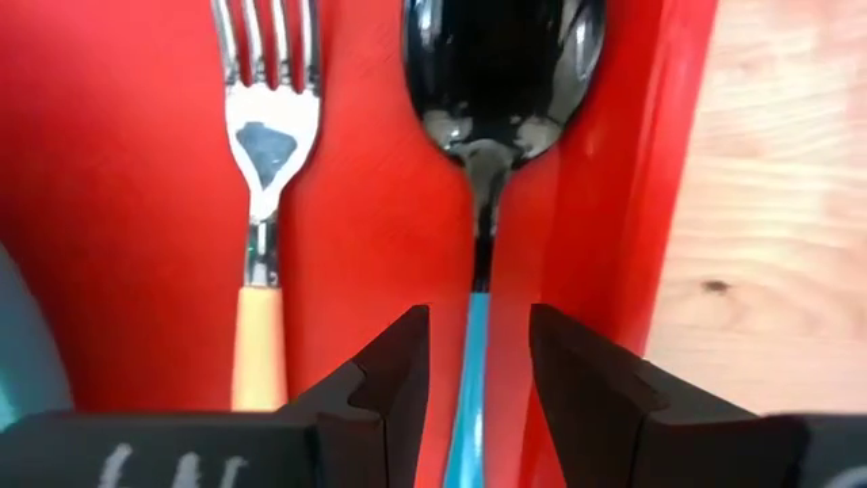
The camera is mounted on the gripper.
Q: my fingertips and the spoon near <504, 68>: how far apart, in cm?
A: 5.9
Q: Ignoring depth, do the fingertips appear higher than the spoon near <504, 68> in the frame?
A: no
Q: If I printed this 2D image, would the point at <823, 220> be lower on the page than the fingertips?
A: no
